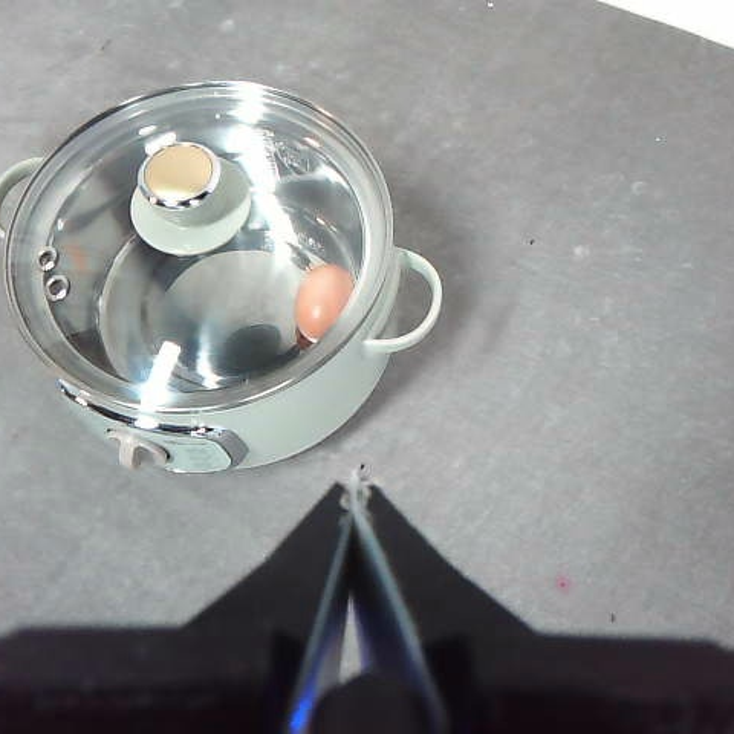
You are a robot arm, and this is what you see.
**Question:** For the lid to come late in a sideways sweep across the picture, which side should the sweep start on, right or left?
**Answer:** right

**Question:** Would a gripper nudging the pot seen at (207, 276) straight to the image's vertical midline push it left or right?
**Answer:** right

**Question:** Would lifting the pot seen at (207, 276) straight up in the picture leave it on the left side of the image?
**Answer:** yes

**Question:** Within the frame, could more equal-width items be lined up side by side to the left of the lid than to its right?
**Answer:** no

